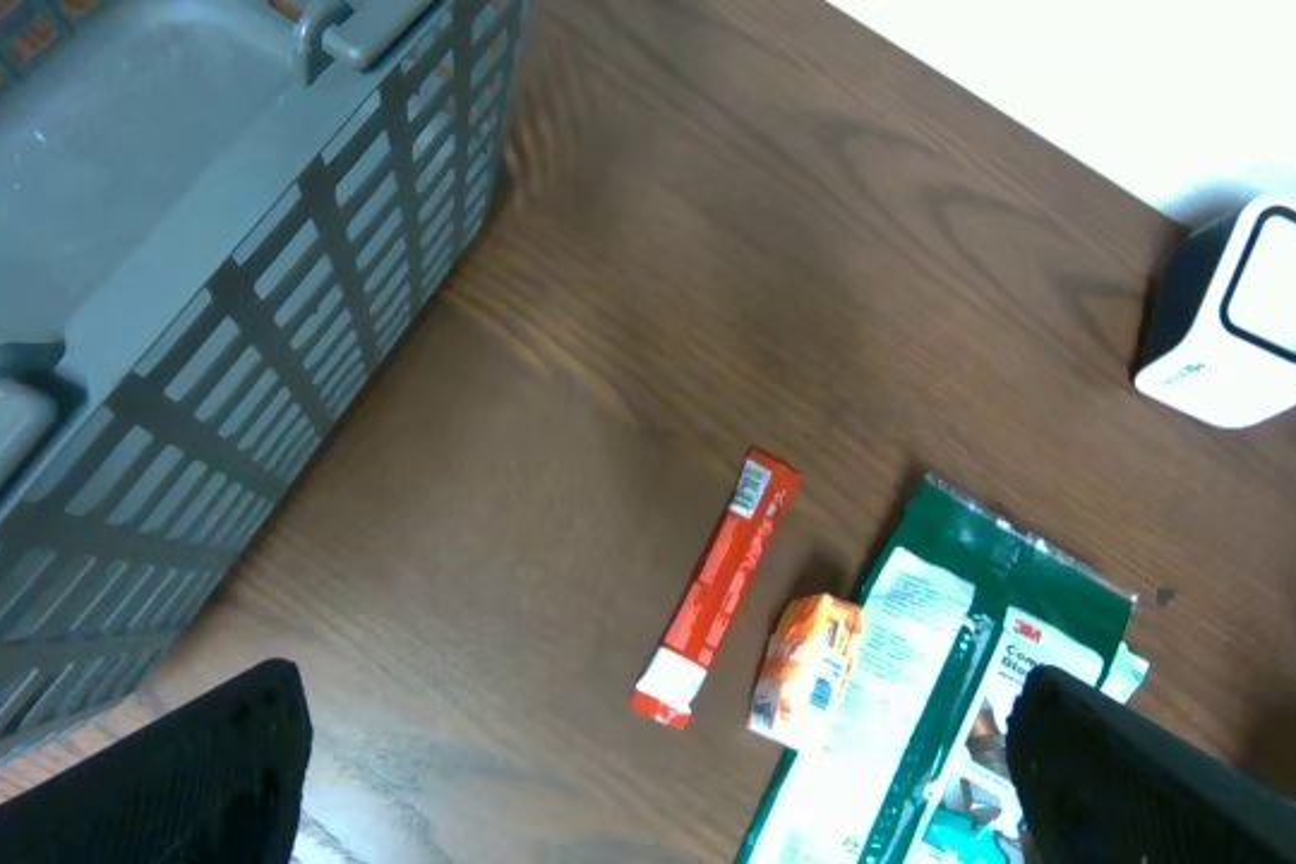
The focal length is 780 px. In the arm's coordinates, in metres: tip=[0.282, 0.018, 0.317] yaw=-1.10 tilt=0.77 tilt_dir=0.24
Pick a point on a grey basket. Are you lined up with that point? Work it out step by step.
Grey basket: pixel (181, 286)
Where the gripper would land if lowered straight down: (526, 671)
Error right in the image ≈ -0.102 m
Error up in the image ≈ 0.093 m
Image right, in the arm's axes = (cos(yaw), sin(yaw)) = (cos(-1.10), sin(-1.10)) = (0.454, -0.891)
Image up, in the arm's axes = (-sin(yaw), cos(yaw)) = (0.891, 0.454)
Move = error right × image right + error up × image up = -0.102 × (0.454, -0.891) + 0.093 × (0.891, 0.454) = (0.037, 0.133) m
New position = tip + move = (0.282, 0.018) + (0.037, 0.133) = (0.319, 0.151) m
Distance to move = √(0.037² + 0.133²) = 0.138 m
Lined up (within 0.02 m)? 0.138 ≥ 0.02, so no
